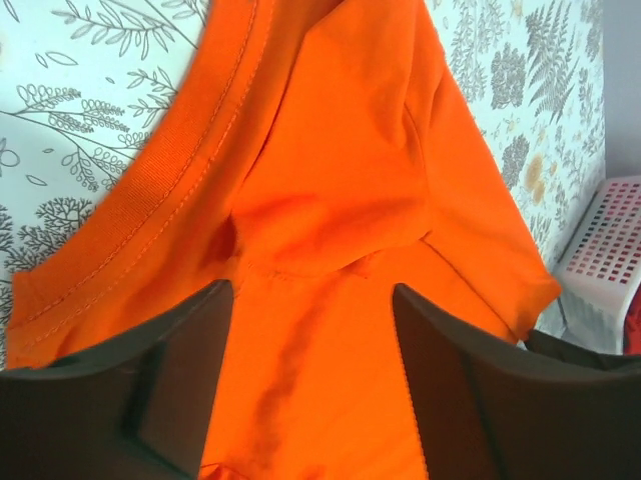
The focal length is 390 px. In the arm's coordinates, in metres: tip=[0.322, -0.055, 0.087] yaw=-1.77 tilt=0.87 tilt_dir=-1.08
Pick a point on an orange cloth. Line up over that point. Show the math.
Orange cloth: at (331, 199)
Where the gripper would land: (224, 245)
Offset right in the image ≈ 0.070 m
Offset up in the image ≈ 0.012 m
Image right, in the arm's axes = (cos(yaw), sin(yaw)) = (cos(-1.77), sin(-1.77)) = (-0.198, -0.980)
Image up, in the arm's axes = (-sin(yaw), cos(yaw)) = (0.980, -0.198)
Move = offset right × image right + offset up × image up = 0.070 × (-0.198, -0.980) + 0.012 × (0.980, -0.198) = (-0.002, -0.071) m
Goal = tip + move = (0.322, -0.055) + (-0.002, -0.071) = (0.320, -0.126) m
Distance to move = √((-0.002)² + (-0.071)²) = 0.071 m
Lined up before the move (within 0.02 m)? 0.071 ≥ 0.02, so no
